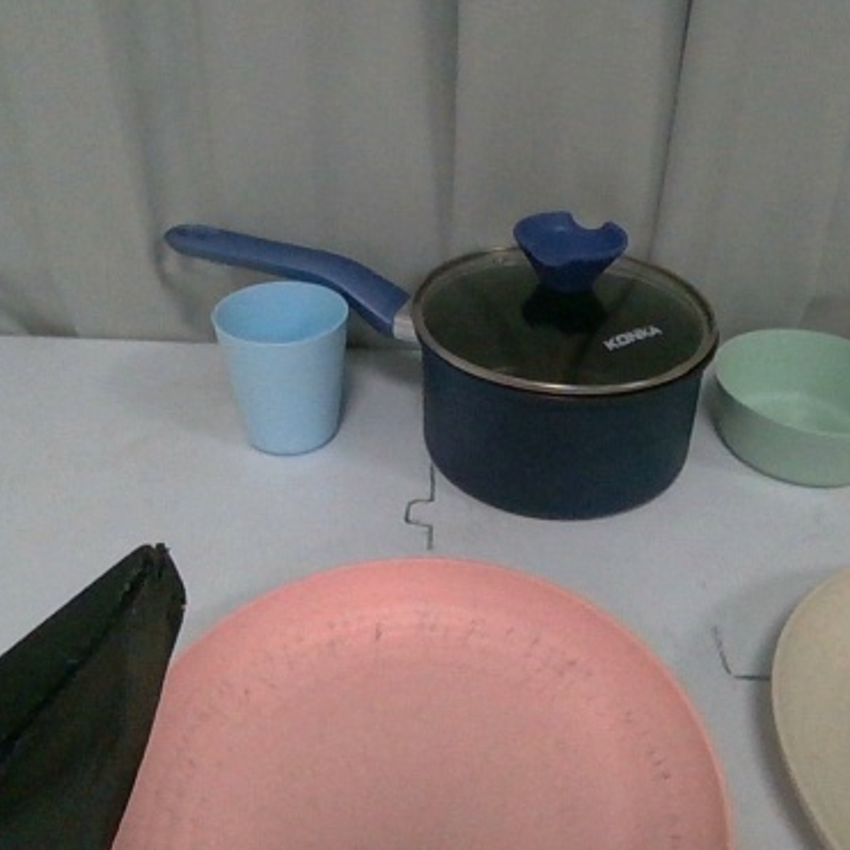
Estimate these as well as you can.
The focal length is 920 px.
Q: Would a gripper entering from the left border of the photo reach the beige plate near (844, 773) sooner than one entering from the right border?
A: no
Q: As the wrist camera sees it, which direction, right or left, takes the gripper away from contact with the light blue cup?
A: right
